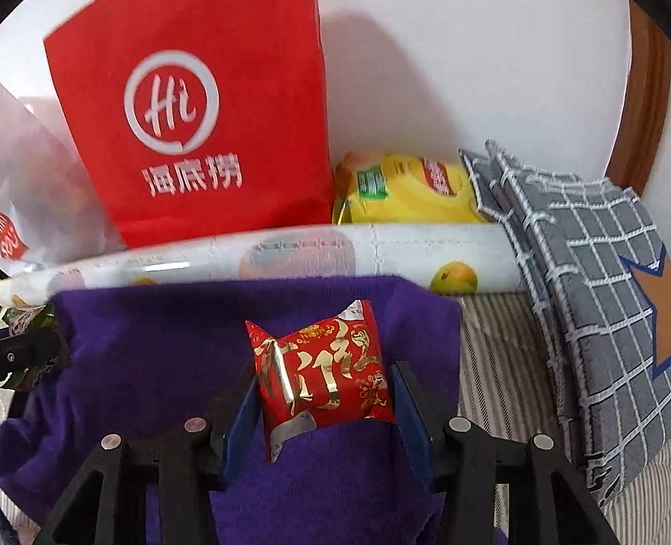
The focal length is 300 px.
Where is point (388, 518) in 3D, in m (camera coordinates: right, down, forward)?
(0.029, 0.126, 0.113)

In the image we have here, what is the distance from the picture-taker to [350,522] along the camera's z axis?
4.50 inches

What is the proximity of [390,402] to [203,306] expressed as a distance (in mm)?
157

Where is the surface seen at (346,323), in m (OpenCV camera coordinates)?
(0.005, 0.020, 0.118)

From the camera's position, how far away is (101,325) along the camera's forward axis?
20.5 centimetres

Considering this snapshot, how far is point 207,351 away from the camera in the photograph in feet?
0.64

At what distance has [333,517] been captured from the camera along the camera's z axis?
0.384ft

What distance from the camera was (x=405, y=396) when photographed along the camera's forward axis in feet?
0.31

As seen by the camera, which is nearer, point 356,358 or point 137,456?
point 137,456

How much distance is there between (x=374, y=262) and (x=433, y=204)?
0.10 m

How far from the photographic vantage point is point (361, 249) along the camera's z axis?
0.21 m

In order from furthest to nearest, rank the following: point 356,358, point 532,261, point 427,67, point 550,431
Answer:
point 427,67 > point 532,261 > point 550,431 > point 356,358

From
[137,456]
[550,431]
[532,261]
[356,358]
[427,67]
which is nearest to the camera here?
[137,456]

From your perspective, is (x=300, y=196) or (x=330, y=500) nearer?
(x=330, y=500)

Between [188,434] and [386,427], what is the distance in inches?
4.60

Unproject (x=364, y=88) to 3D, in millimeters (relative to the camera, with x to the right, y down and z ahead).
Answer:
(32, -202, 280)

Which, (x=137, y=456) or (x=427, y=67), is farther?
(x=427, y=67)

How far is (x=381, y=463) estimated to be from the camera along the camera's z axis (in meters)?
0.14

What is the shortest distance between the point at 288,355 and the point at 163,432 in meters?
0.13

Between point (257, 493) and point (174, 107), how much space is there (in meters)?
0.26

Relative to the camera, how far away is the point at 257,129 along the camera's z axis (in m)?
0.18

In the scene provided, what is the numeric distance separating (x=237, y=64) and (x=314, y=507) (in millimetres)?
266

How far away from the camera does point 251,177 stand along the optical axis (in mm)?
214
